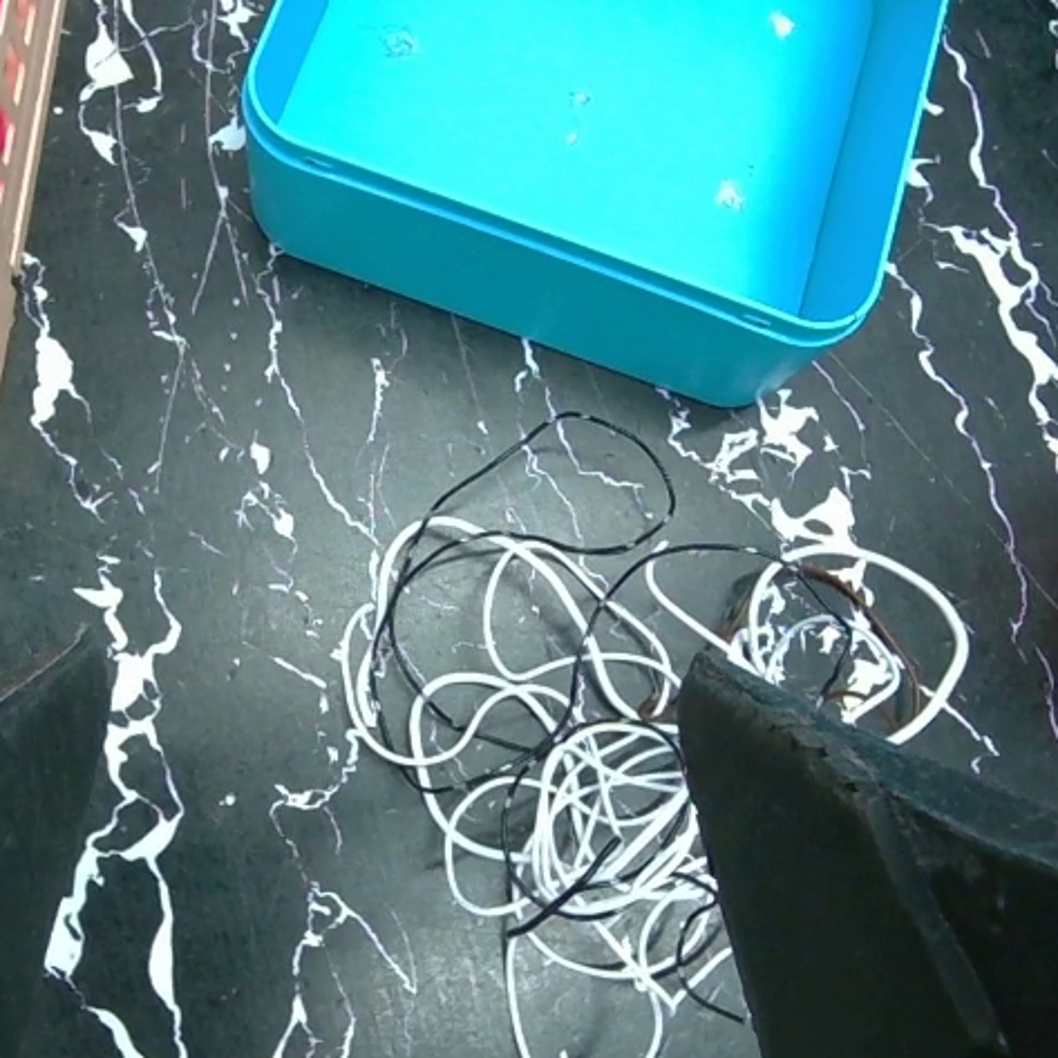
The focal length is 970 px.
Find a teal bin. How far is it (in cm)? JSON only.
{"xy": [598, 168], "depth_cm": 32.4}
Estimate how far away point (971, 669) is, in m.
0.305
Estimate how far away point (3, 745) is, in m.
0.110
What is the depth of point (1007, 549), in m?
0.314
